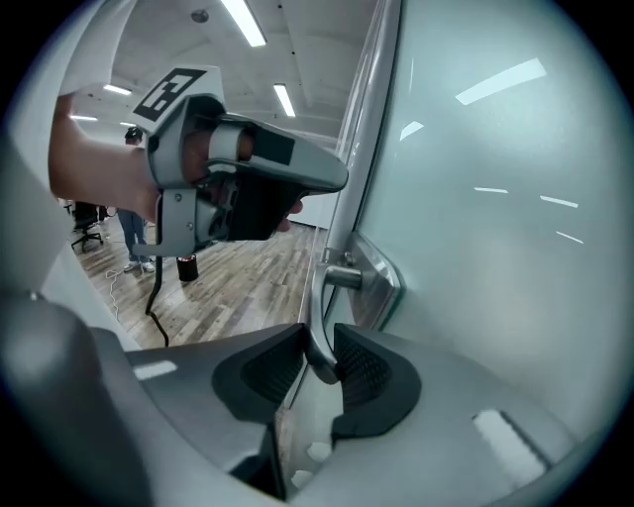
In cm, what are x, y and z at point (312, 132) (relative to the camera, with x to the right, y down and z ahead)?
(-16.9, -300.8, 327.0)

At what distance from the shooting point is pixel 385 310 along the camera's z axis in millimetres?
109

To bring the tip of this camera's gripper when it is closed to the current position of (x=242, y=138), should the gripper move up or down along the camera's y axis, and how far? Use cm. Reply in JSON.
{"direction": "up", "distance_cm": 14.2}

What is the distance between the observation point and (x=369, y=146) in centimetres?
20.4

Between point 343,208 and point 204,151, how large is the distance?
0.20 m

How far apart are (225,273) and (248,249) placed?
73.3 centimetres

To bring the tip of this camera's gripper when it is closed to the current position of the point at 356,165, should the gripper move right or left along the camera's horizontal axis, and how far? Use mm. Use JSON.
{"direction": "right", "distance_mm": 65}

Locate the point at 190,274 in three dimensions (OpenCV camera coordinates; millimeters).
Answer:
(-1403, 277, 1336)

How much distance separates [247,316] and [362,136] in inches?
54.07

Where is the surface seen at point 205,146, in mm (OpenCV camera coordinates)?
(-97, -88, 95)

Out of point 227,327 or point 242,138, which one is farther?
point 227,327

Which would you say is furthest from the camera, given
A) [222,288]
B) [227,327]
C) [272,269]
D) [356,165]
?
[272,269]

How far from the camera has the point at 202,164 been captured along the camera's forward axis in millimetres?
97

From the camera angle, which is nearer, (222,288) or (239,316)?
(239,316)

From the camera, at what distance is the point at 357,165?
21.6 cm

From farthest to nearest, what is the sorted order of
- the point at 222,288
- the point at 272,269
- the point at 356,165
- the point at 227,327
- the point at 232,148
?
the point at 272,269 → the point at 222,288 → the point at 227,327 → the point at 356,165 → the point at 232,148

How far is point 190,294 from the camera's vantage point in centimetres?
114.2

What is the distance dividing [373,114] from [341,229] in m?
0.20

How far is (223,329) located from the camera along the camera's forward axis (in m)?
0.95

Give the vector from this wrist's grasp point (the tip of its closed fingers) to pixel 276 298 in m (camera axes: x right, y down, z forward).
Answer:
(-0.417, 0.440, 1.328)

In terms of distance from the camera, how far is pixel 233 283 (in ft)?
4.79

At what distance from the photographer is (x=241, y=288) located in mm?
1434

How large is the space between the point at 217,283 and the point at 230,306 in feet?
1.25

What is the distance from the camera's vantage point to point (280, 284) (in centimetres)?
165.4

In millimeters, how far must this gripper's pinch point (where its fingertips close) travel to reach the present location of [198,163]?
158

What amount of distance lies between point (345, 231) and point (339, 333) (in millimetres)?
188

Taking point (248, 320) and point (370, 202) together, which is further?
point (248, 320)
